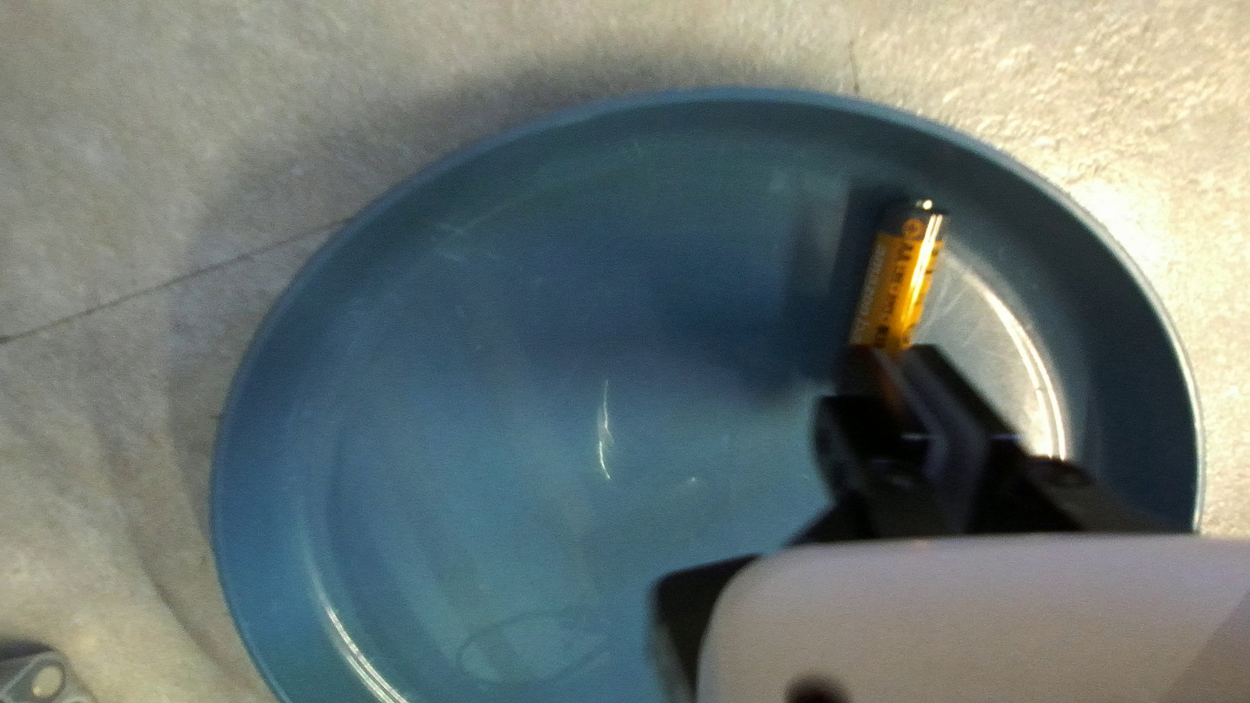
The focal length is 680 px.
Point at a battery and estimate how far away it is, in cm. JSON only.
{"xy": [904, 269], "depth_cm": 14.8}
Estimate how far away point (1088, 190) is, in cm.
16.0
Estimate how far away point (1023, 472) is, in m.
0.116
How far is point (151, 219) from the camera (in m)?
0.163
